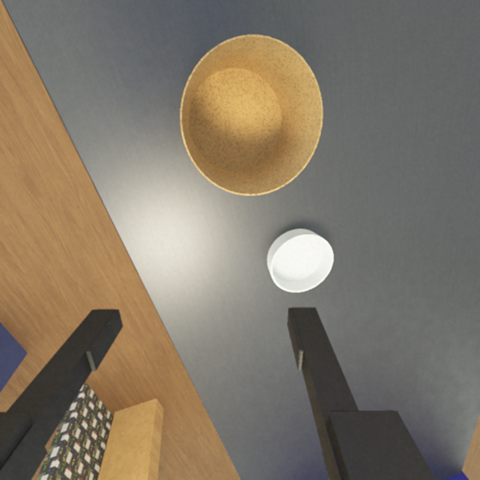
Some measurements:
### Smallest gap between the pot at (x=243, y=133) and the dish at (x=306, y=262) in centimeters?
10.5 centimetres.

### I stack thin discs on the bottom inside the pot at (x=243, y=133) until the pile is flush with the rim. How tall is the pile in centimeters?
9.5 centimetres.

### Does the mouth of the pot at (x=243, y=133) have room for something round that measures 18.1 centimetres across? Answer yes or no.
No.

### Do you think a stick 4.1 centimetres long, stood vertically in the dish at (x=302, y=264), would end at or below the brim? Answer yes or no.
No.

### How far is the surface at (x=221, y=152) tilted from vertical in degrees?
90°.

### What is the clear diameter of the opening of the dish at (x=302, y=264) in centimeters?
9.3 centimetres.

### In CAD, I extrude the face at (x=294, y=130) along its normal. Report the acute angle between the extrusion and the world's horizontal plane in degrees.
4°.

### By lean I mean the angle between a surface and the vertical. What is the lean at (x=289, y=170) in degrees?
3°.

